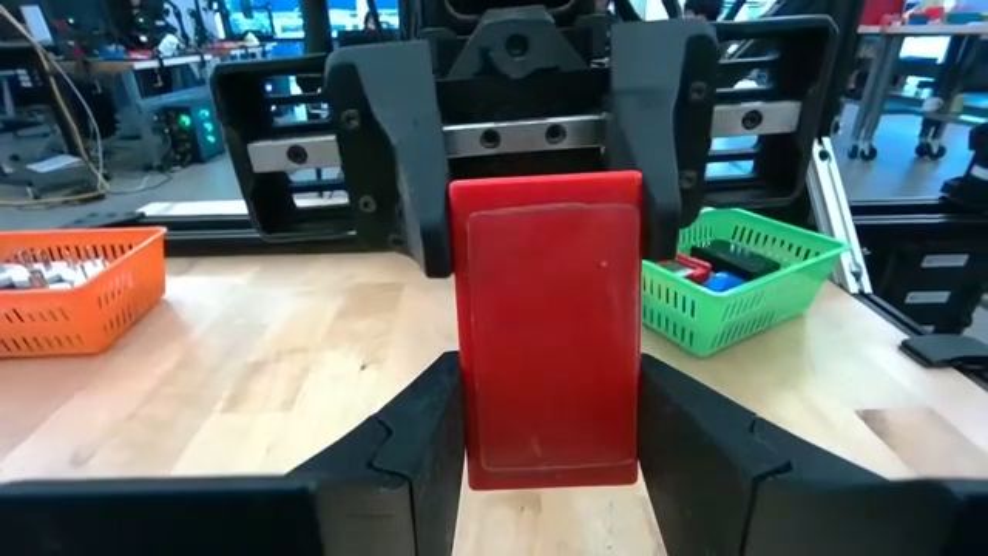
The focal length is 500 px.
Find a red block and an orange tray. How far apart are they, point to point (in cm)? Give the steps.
Red block: at (547, 229), depth ≈ 8.8 cm
Orange tray: at (56, 322), depth ≈ 32.6 cm
Gap across the image ≈ 30.2 cm
Depth gap = 32.6 - 8.8 = 23.8 cm
Total distance = √(gap across the image² + depth gap²) = √(30.2² + 23.8²) = 38.5 cm
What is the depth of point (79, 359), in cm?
34.1
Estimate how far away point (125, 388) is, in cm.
31.2
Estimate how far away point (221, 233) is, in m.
0.504
